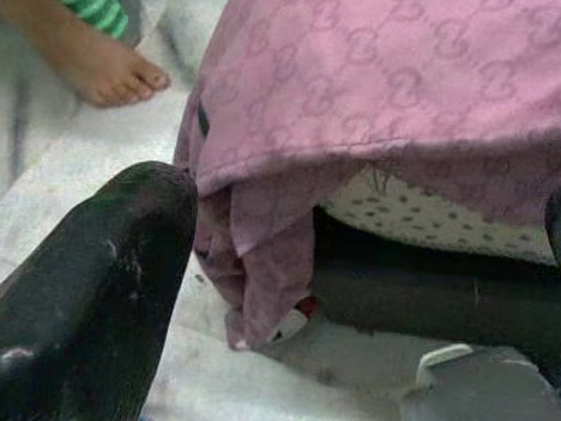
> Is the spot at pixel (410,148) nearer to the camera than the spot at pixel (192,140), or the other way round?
The spot at pixel (410,148).
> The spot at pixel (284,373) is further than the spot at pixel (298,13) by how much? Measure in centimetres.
37.7 centimeters.
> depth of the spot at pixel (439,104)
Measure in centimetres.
19.3 centimeters.
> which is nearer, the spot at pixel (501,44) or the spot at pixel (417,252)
The spot at pixel (501,44).
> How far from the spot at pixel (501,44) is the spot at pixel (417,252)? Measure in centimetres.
23.6 centimeters.
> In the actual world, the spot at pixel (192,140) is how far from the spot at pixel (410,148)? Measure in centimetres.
12.7 centimeters.
